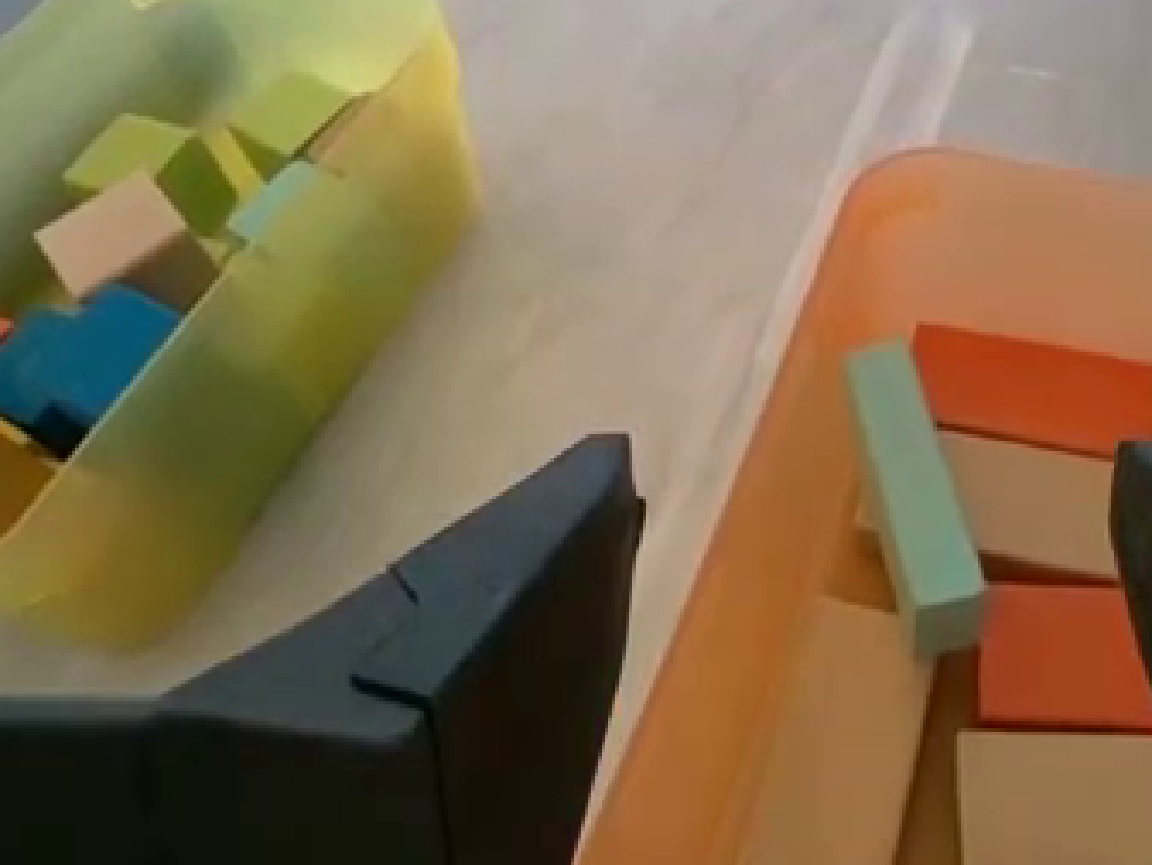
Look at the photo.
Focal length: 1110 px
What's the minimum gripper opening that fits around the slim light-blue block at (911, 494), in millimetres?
17 millimetres.
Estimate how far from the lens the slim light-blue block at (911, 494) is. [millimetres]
223 millimetres.
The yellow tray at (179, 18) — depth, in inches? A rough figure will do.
14 inches.
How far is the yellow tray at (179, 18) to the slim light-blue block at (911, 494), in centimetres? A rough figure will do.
28 centimetres.
